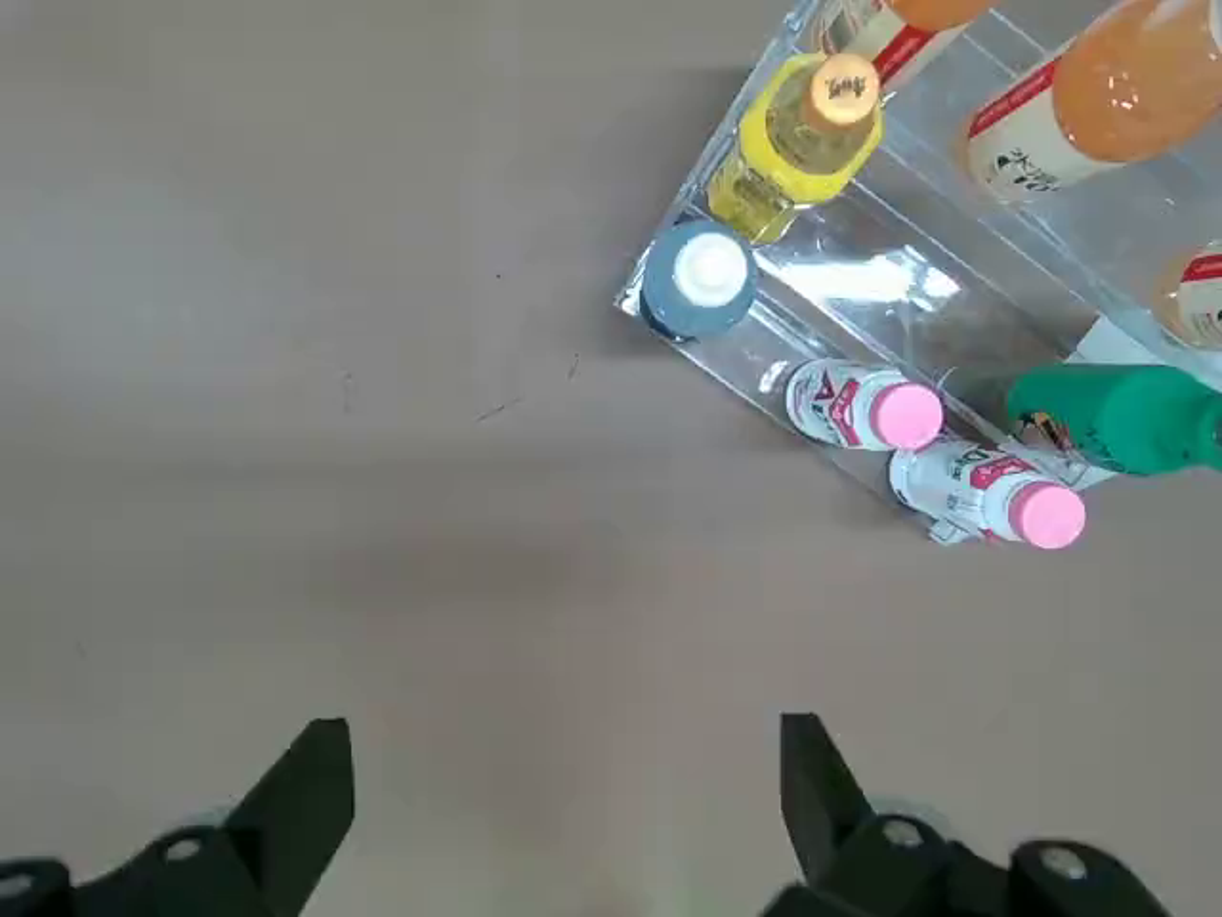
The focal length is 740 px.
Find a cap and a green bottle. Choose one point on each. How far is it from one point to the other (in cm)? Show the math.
Cap: pixel (1045, 511), depth ≈ 44.1 cm
Green bottle: pixel (1121, 419), depth ≈ 41.3 cm
Offset across the image ≈ 6.0 cm
Depth offset = 44.1 - 41.3 = 2.8 cm
Distance = √(offset across the image² + depth offset²) = √(6.0² + 2.8²) = 6.6 cm
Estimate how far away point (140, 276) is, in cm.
62.6
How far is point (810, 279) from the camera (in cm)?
55.6
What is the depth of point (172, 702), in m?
0.679
